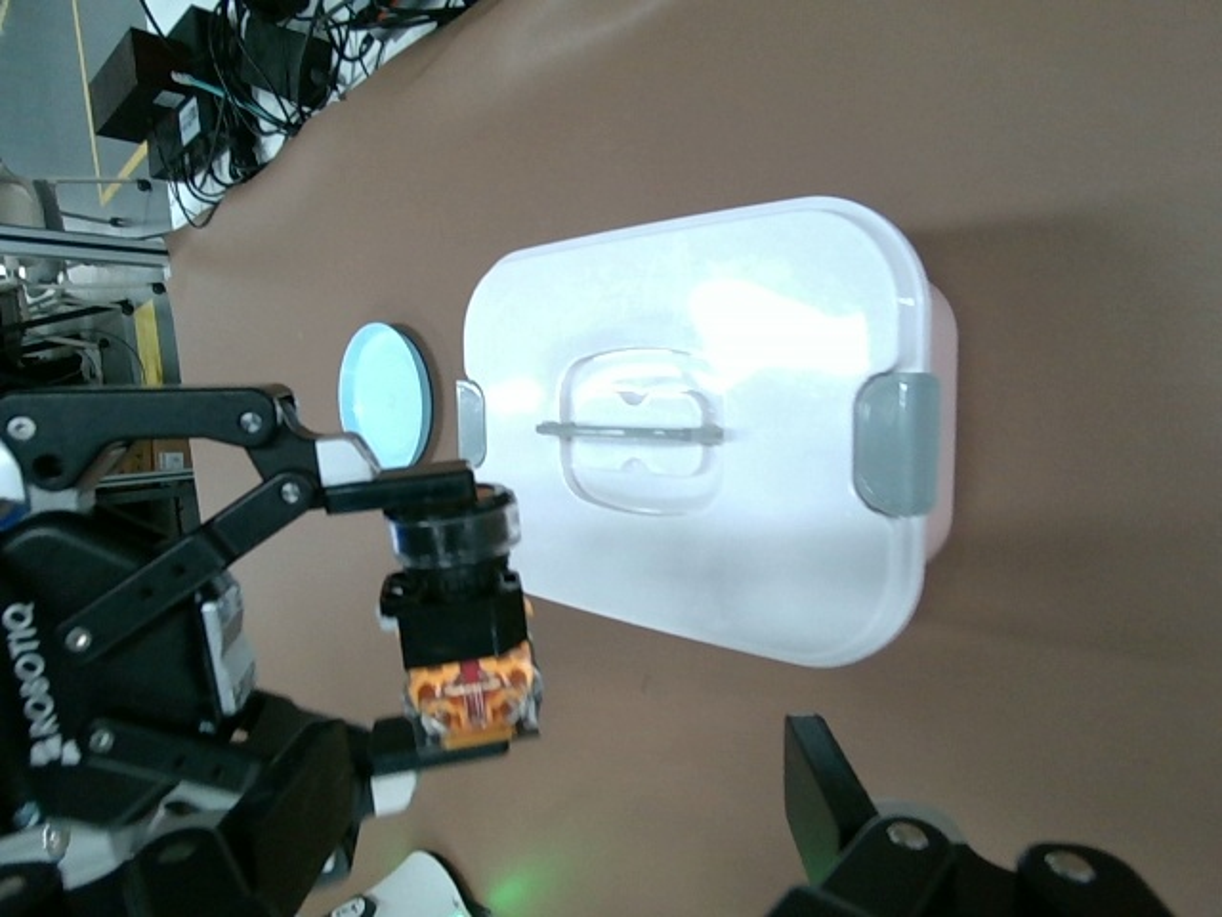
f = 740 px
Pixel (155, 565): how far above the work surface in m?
0.429 m
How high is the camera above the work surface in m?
0.487 m
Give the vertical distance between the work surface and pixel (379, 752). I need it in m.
0.386 m
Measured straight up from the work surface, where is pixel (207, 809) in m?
0.418 m
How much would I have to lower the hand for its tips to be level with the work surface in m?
0.376 m
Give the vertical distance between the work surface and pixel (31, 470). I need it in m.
0.446 m
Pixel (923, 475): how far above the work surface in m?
0.152 m
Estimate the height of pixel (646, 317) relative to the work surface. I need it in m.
0.154 m
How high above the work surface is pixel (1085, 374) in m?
0.000 m
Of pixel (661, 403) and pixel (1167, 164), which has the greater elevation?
pixel (661, 403)
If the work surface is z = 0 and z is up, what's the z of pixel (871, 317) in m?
0.155 m
